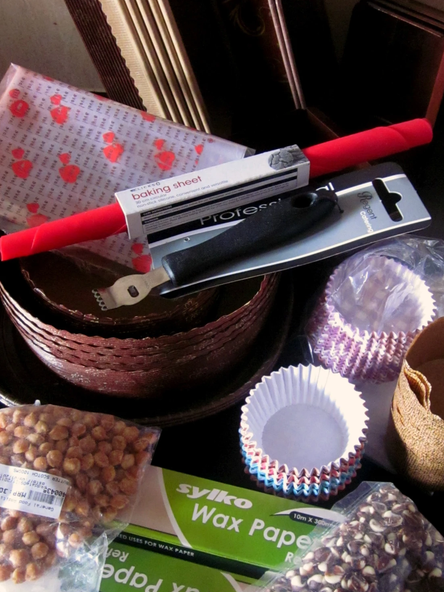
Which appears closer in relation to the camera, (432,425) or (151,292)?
(432,425)

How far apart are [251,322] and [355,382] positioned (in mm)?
137

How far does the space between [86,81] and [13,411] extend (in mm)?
520

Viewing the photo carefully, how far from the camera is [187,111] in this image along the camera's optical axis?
71cm

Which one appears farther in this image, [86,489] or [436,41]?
[436,41]

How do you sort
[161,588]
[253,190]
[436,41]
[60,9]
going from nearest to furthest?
[161,588]
[253,190]
[436,41]
[60,9]

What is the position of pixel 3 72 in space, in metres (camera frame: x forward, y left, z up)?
(0.90, 0.28, 0.29)

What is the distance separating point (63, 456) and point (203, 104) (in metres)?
0.39

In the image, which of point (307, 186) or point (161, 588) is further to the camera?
point (307, 186)

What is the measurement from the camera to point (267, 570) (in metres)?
0.48

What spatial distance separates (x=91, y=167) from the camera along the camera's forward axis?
2.05 ft

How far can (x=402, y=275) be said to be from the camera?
64cm

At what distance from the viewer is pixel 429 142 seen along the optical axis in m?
0.69

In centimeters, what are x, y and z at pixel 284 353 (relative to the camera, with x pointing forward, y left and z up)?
(68, -6, -6)

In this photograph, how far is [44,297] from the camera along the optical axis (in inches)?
21.9

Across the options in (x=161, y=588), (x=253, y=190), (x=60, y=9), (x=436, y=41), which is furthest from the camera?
(x=60, y=9)

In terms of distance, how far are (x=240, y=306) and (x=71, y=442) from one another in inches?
7.9

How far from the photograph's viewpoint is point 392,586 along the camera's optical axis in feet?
1.48

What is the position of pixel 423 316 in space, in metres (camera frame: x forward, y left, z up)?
(0.61, -0.19, -0.02)

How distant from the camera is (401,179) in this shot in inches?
23.0

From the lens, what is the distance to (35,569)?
19.0 inches

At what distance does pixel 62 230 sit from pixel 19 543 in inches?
9.5

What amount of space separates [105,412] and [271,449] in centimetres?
15
